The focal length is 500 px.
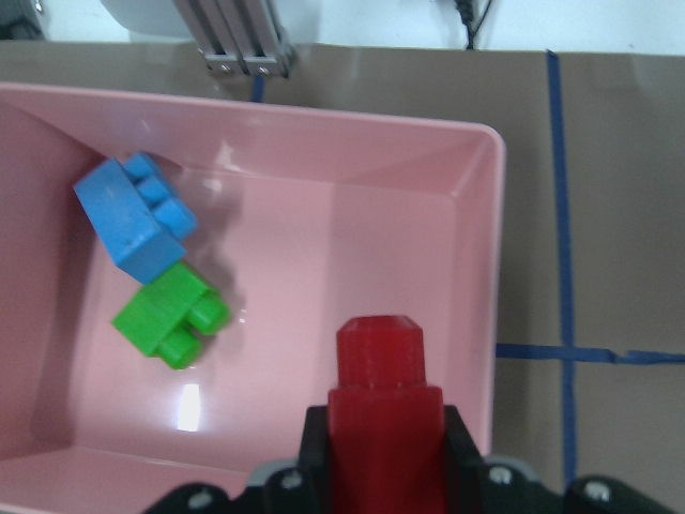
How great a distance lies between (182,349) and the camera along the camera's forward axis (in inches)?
13.54

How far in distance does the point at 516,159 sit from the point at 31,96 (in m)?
0.343

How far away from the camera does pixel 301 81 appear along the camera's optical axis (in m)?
0.411

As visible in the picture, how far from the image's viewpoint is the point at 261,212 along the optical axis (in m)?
0.391

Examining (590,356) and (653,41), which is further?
(653,41)

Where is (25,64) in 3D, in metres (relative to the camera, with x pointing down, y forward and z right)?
(-0.168, 0.433, -0.280)

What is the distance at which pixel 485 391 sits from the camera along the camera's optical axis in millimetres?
266

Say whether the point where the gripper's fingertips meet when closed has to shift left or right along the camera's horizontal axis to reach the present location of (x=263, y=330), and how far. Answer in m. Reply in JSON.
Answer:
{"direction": "left", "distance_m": 0.073}

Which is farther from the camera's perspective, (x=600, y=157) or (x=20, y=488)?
(x=600, y=157)

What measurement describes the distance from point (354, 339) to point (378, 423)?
0.024 m

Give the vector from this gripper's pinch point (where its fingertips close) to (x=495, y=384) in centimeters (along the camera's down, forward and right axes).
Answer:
(3.5, 19.9, 9.7)

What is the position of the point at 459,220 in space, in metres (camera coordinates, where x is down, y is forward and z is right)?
(-0.028, 0.372, 0.086)

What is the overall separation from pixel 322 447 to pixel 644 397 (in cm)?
31.3

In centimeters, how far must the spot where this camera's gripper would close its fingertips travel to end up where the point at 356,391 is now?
3.4

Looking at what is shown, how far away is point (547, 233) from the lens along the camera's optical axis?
0.377 meters

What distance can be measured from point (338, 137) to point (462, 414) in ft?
0.619

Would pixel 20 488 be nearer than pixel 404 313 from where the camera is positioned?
Yes

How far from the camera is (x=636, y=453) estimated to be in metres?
0.344

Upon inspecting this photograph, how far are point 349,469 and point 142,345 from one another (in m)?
0.252

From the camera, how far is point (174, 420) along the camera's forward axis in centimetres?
36.7

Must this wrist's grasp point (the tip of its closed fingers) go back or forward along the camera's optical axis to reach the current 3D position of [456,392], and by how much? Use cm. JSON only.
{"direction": "forward", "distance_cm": 16.3}

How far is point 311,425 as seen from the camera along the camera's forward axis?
143 mm

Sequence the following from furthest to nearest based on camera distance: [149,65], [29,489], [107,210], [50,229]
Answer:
[149,65] → [50,229] → [107,210] → [29,489]

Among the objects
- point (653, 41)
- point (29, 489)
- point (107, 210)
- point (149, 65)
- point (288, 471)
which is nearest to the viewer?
point (288, 471)

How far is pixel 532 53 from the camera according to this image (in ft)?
1.327

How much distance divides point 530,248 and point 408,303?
0.332ft

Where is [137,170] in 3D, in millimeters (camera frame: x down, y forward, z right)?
(-63, 364, -152)
